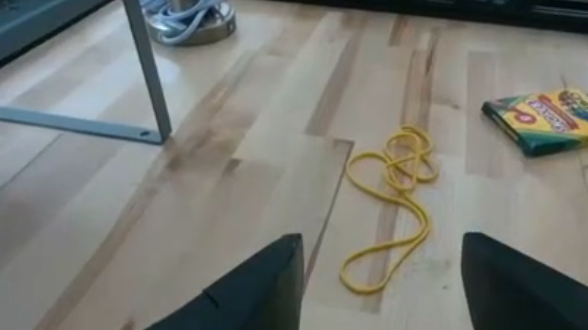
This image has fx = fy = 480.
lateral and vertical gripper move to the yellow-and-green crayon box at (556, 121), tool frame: Right: 16.5 centimetres; down: 4.2 centimetres.
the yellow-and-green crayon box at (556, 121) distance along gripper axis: 28.7 centimetres.
